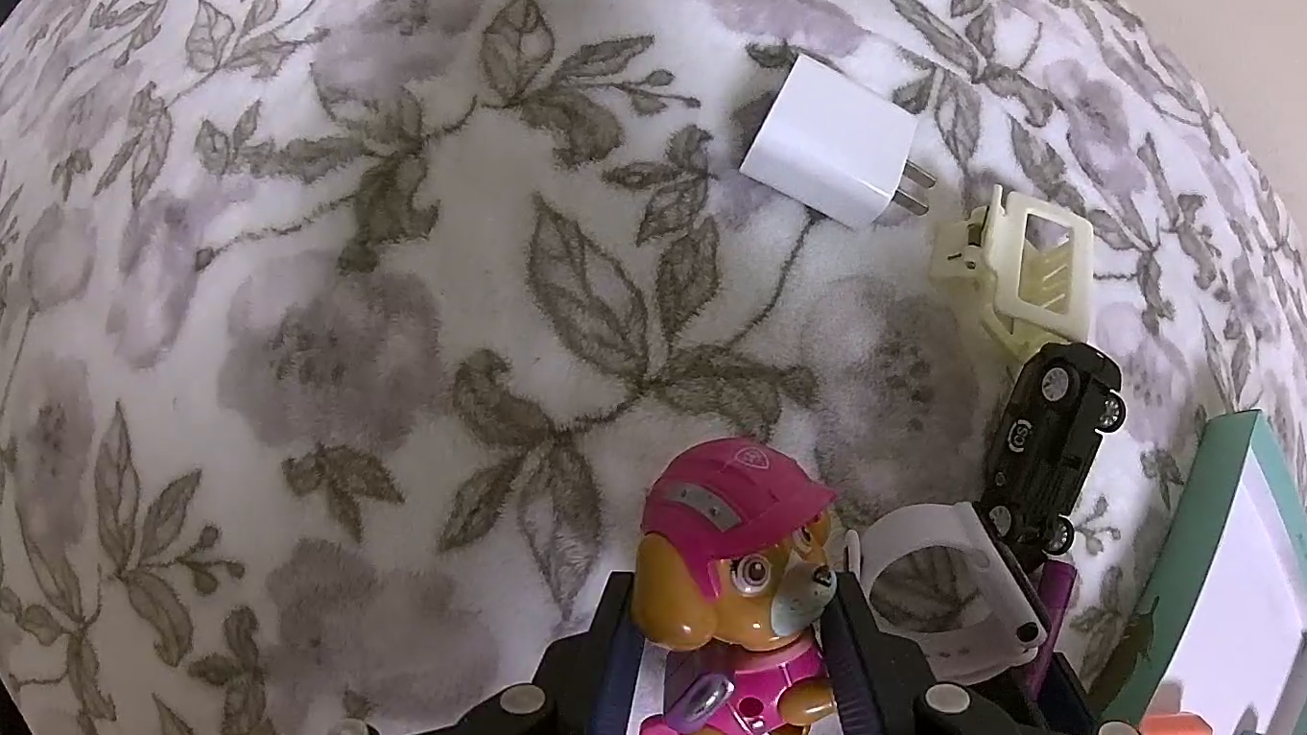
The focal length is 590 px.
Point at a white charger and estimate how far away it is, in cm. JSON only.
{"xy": [833, 145], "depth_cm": 14.6}
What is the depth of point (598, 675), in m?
0.08
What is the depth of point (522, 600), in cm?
13.8
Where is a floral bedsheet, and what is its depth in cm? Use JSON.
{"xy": [369, 245], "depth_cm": 13.6}
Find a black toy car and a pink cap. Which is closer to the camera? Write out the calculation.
Black toy car: pixel (1062, 405), depth ≈ 14.5 cm
Pink cap: pixel (731, 496), depth ≈ 9.9 cm
Depths: 9.9 < 14.5
Closer to the camera: pink cap
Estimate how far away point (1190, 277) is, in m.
0.22
